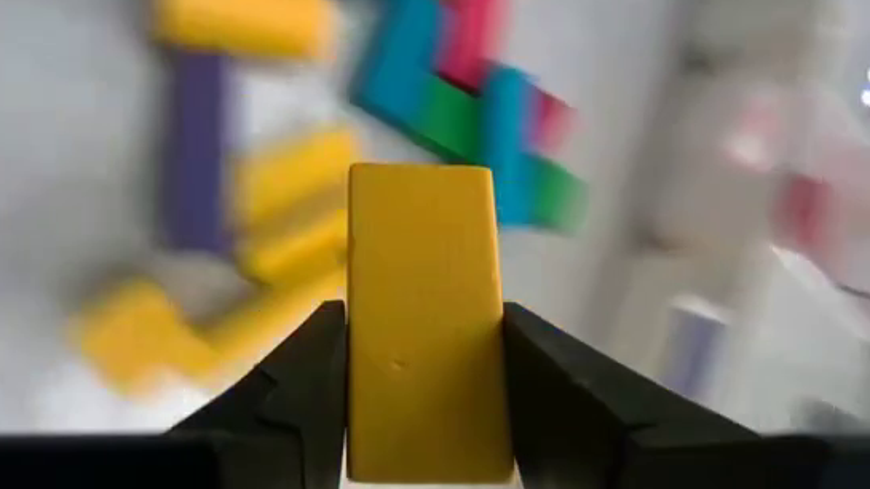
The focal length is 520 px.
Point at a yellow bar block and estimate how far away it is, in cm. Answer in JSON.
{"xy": [422, 314], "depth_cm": 9.3}
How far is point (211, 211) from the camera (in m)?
0.177
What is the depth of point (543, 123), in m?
0.271
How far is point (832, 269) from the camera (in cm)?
38.9
